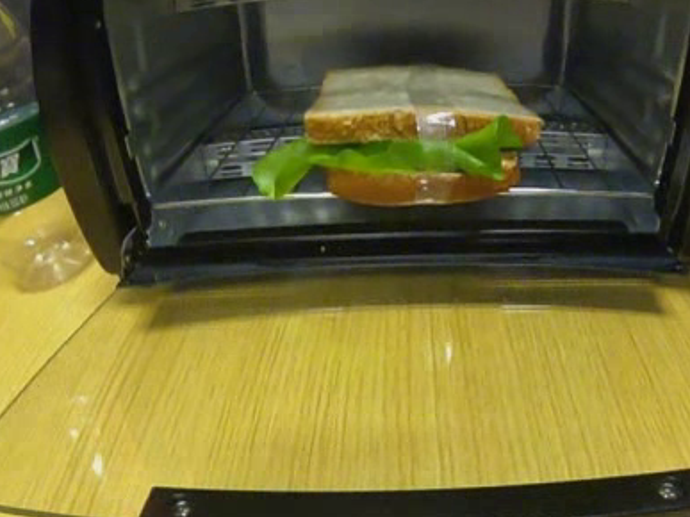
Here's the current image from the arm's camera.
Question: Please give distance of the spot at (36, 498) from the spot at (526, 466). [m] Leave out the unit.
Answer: 0.192

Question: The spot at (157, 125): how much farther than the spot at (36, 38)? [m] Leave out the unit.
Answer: 0.082

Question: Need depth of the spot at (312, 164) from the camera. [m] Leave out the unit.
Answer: 0.238

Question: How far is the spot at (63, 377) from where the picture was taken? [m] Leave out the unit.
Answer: 0.248

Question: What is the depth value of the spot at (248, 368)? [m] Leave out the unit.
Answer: 0.238

